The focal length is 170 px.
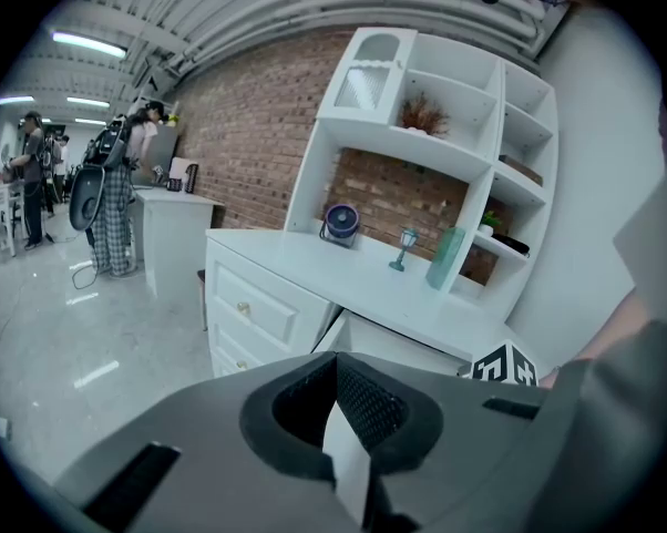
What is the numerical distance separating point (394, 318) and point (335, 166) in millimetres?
908

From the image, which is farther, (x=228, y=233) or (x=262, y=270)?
(x=228, y=233)

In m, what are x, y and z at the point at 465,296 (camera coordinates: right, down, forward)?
(0.581, 0.129, 0.617)

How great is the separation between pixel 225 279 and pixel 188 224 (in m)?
1.046

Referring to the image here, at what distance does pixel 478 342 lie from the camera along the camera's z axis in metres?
0.260

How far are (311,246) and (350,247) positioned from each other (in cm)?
28.4

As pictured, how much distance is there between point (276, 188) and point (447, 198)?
102.2 cm

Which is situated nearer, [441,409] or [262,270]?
[441,409]

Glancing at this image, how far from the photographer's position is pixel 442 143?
17.59 inches

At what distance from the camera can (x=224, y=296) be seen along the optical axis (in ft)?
1.323

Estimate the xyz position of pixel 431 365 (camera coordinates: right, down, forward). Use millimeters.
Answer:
(198, 198, 279)

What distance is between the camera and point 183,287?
1.092 meters

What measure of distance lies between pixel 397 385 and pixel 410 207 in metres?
0.903

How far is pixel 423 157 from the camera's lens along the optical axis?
605 mm

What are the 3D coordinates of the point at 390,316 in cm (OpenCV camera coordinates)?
(9.8, 8.6, 27.2)

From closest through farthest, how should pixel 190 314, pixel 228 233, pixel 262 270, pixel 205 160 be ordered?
pixel 262 270
pixel 228 233
pixel 190 314
pixel 205 160

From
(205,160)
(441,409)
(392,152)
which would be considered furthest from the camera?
(205,160)

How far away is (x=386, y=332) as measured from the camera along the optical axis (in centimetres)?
31.2

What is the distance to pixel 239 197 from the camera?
1144 mm

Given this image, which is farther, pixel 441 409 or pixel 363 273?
pixel 363 273

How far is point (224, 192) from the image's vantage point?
118.8cm

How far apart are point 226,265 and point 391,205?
2.616 ft

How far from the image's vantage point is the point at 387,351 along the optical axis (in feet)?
1.041
